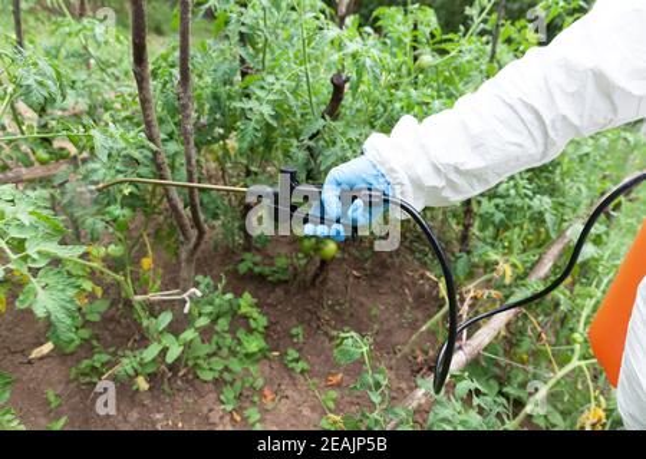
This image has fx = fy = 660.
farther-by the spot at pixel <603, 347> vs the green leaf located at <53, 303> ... 23.0 cm
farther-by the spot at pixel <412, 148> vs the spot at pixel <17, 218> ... 15.7 cm
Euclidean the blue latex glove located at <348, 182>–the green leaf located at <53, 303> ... 40.5 cm
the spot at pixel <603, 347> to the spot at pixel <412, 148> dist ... 40.4 cm
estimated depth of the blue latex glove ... 90.8 cm
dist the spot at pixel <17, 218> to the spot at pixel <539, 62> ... 65.1 cm
